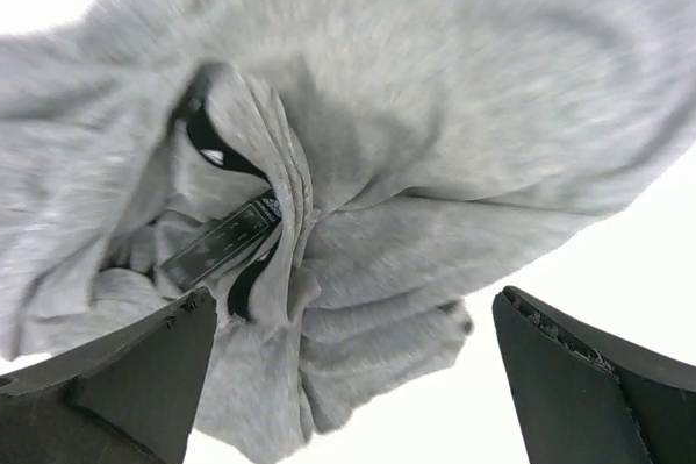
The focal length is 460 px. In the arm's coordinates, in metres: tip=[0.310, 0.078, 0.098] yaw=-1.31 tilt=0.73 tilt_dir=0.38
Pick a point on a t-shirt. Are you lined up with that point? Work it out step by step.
T-shirt: pixel (423, 140)
Where the gripper would land if lowered straight down: (363, 253)
Error right in the image ≈ 0.029 m
Error up in the image ≈ 0.053 m
Image right, in the arm's axes = (cos(yaw), sin(yaw)) = (cos(-1.31), sin(-1.31)) = (0.258, -0.966)
Image up, in the arm's axes = (-sin(yaw), cos(yaw)) = (0.966, 0.258)
Move = error right × image right + error up × image up = 0.029 × (0.258, -0.966) + 0.053 × (0.966, 0.258) = (0.059, -0.014) m
Target = tip + move = (0.310, 0.078) + (0.059, -0.014) = (0.369, 0.064) m
Length of the move = √(0.059² + (-0.014)²) = 0.061 m
Lined up (within 0.02 m)? 0.061 ≥ 0.02, so no
